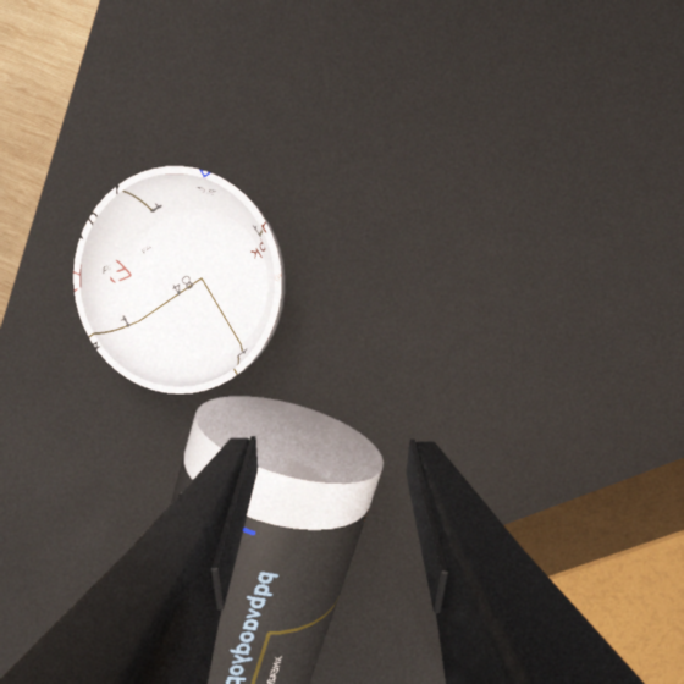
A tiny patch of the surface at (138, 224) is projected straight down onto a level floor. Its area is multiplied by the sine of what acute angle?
about 45 degrees
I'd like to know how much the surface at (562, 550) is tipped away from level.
about 90 degrees
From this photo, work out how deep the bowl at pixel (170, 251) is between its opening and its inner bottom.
about 0.7 in
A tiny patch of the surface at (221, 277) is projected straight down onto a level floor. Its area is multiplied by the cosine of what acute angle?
about 0 degrees
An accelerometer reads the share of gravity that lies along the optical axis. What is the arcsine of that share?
about 79 degrees
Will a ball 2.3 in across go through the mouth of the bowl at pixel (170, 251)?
yes
